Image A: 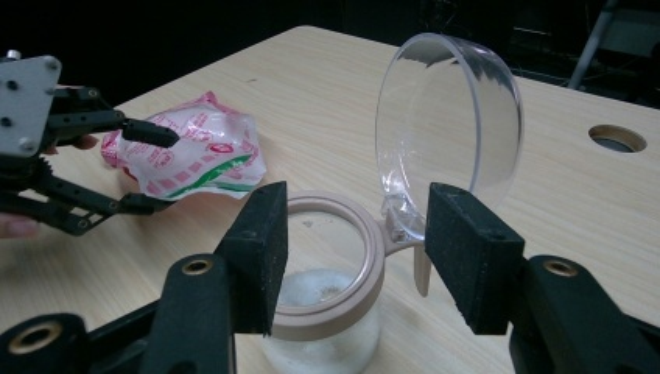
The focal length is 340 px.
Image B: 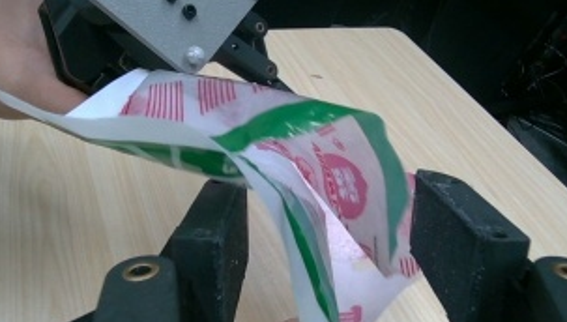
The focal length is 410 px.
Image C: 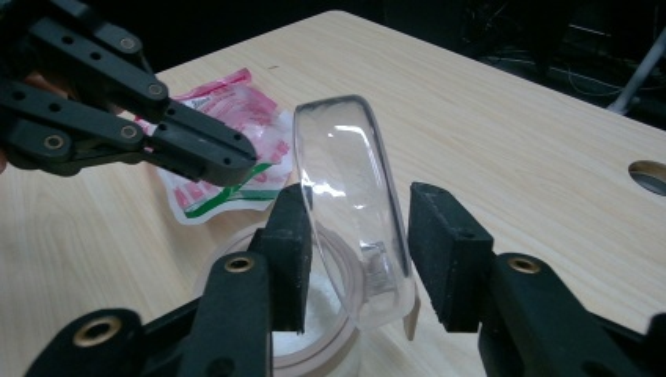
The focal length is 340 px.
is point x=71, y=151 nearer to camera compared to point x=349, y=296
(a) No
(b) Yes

a

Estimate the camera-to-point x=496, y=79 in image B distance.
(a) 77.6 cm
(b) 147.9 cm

b

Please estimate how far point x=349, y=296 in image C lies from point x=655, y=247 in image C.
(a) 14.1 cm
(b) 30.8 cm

b

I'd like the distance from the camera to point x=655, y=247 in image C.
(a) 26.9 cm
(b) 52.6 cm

a

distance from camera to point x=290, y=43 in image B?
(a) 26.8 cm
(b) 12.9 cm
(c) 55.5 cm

c

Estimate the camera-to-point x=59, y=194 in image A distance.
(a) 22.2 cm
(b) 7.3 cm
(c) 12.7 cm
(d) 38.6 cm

a

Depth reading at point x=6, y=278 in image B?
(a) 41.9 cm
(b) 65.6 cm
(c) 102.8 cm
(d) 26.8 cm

d

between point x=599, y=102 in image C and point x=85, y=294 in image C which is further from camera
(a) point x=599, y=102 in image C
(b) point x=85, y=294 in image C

a

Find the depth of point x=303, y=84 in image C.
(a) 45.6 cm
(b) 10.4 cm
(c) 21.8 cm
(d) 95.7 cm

a

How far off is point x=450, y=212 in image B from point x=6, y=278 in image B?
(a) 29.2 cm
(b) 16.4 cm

a

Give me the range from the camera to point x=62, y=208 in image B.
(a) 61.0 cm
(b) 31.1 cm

b

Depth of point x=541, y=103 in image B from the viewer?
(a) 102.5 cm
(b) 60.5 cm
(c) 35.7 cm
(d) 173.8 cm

d

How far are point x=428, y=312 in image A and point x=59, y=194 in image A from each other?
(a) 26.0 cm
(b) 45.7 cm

a

